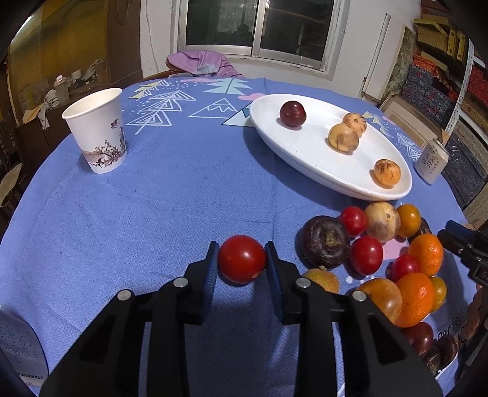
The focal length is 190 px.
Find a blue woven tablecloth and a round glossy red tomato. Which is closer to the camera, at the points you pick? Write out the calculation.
Blue woven tablecloth: at (146, 208), depth ≈ 15.3 cm
Round glossy red tomato: at (242, 259), depth ≈ 10.5 cm
Compare the depths: 10.5 < 15.3
Closer: round glossy red tomato
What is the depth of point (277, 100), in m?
0.28
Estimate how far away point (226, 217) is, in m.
0.16
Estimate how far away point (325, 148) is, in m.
0.24
